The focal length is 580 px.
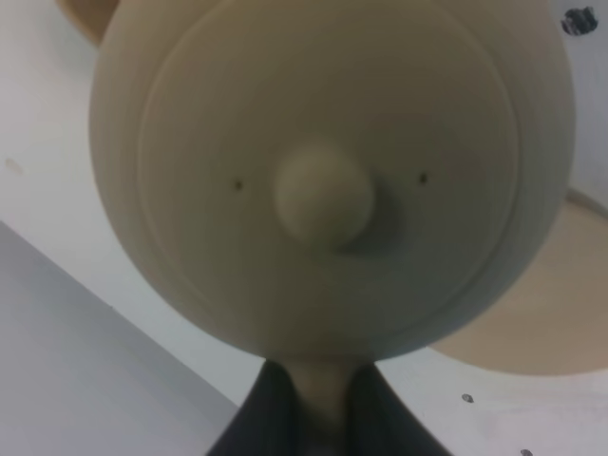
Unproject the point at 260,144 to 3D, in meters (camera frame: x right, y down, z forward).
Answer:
(-0.006, -0.012, 0.086)

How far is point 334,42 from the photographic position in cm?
8.0

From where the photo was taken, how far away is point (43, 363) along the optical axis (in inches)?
17.96

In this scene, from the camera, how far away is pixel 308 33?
0.263 feet

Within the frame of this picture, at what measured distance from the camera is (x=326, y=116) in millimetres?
83

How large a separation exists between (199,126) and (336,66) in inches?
0.87

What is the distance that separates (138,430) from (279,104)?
0.459 meters

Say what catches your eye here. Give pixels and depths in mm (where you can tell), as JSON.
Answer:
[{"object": "counter", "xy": [77, 313]}, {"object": "lid knob", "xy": [323, 195]}, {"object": "brown teapot", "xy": [323, 123], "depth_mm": 84}, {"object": "tan saucer", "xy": [541, 313]}]

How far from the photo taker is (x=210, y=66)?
83 mm

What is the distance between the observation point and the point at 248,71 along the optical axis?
8.2 centimetres

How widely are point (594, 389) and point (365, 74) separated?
0.827 feet

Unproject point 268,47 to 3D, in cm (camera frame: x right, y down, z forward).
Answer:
(-0.5, -2.5, 8.1)

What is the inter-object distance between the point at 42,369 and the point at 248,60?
44.1 centimetres

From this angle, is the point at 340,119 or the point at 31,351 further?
the point at 31,351

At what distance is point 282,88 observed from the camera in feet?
0.271

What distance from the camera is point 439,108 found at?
3.33 inches

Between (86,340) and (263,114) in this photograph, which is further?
(86,340)

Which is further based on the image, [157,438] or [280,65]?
[157,438]
